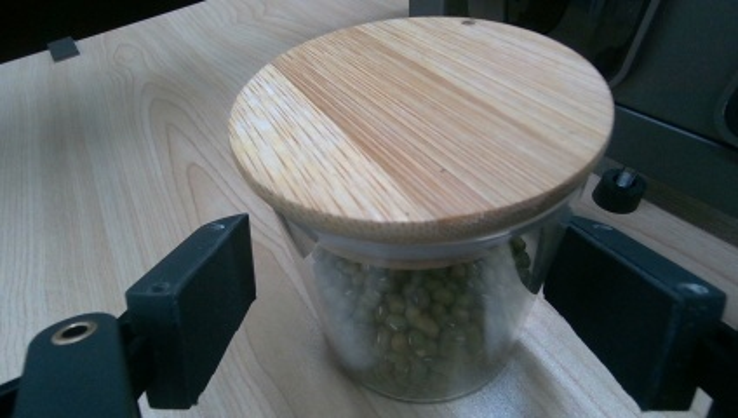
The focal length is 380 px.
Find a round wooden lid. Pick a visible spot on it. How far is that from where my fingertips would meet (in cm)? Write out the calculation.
Where the fingertips would meet: at (398, 231), depth ≈ 11.2 cm
Round wooden lid: at (422, 126), depth ≈ 8.3 cm
Ahead = object depth - fingertip depth = 8.3 - 11.2 = -2.9 cm
Right of the fingertips ≈ 0.3 cm
Down from the fingertips ≈ -2.5 cm
Distance = sqrt(ahead^2 + right^2 + down^2) = sqrt((-2.9)^2 + 0.3^2 + (-2.5)^2) = 3.8 cm
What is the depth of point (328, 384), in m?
0.122
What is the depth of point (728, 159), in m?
0.145
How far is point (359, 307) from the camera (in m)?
0.090
